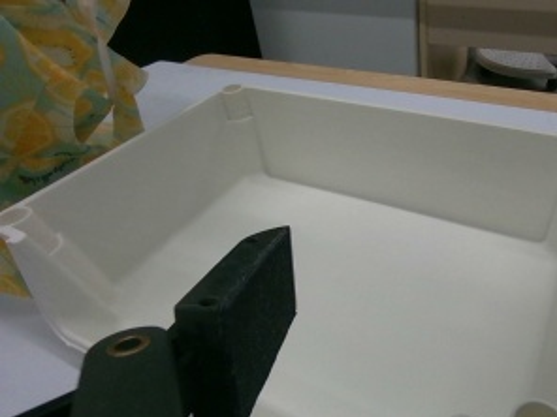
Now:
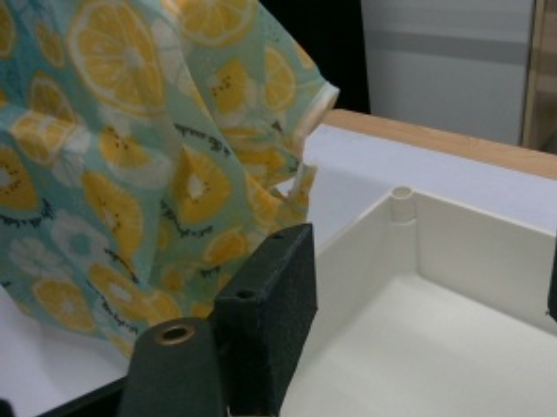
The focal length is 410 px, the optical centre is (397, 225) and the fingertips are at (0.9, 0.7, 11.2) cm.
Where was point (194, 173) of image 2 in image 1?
out of view
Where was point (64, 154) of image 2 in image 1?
out of view
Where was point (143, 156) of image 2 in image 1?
out of view
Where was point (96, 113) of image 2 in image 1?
out of view
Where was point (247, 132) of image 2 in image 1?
[24, 2]
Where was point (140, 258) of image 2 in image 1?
out of view
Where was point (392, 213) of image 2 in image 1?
[226, 110]
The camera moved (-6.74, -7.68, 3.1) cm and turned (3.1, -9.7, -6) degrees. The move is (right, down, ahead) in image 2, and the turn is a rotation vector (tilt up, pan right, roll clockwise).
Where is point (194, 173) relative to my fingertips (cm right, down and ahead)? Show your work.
In image 1: out of view, so can't triangulate
Estimated depth ≈ 20.7 cm
Right of the camera = (x - centre x) · depth / focal length = (194 - 397) · 20.7 / 410 = -10.2 cm
Down from the camera = (y - centre y) · depth / focal length = (173 - 225) · 20.7 / 410 = -2.6 cm
Offset = (right, down, depth) - fingertips = (-10.2, -2.6, 20.7) - (0.9, 0.7, 11.2) = (-11.1, -3.3, 9.5) cm
If I closed now, would that point be between the fingertips? no
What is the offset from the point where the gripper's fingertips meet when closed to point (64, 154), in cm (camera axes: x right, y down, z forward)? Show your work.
In image 1: out of view, so can't triangulate
Estimated depth ≈ 20.1 cm
Right of the camera ≈ -16.5 cm
Down from the camera ≈ -3.5 cm
Offset = (right, down, depth) - fingertips = (-16.5, -3.5, 20.1) - (0.9, 0.7, 11.2) = (-17.4, -4.2, 8.9) cm
If I closed now, would that point be between the fingertips? no
